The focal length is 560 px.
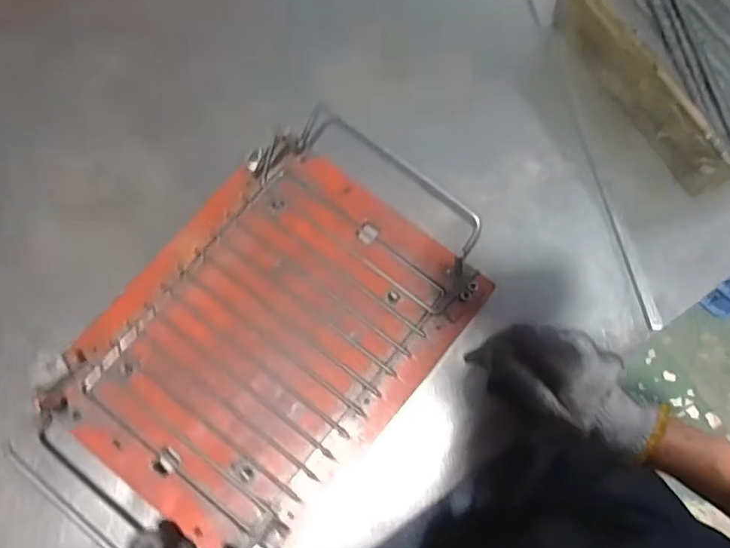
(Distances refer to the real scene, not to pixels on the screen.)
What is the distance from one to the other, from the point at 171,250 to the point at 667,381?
99.4 cm

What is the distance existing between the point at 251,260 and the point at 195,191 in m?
0.09

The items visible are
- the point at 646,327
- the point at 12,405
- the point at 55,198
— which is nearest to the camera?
the point at 646,327

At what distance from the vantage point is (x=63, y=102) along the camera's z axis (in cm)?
57.2

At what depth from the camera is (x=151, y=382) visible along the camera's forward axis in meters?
0.47

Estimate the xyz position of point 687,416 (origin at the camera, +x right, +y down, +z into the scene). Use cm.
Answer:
(64.9, 28.8, 104.1)

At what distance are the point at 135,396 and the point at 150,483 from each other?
6.9 cm

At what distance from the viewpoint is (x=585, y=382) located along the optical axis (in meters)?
0.38

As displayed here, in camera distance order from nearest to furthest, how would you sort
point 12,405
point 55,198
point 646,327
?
1. point 646,327
2. point 12,405
3. point 55,198

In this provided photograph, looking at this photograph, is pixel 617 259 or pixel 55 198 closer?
pixel 617 259

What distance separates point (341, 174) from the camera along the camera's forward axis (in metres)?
0.52

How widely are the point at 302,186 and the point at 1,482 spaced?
0.34m

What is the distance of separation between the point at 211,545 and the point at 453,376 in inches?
8.88

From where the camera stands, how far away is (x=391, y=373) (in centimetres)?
45.6

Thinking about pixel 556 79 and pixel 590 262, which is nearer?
pixel 590 262

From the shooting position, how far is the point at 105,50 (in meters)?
0.58

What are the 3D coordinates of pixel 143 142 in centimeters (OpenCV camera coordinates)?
(-19.6, -11.6, 55.5)

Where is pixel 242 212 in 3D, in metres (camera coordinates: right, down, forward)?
(-0.101, -0.050, 0.509)

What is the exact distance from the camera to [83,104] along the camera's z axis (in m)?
0.57

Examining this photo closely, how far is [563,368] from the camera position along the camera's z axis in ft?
1.26

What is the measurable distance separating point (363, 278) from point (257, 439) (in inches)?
6.08

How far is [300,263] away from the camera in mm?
486
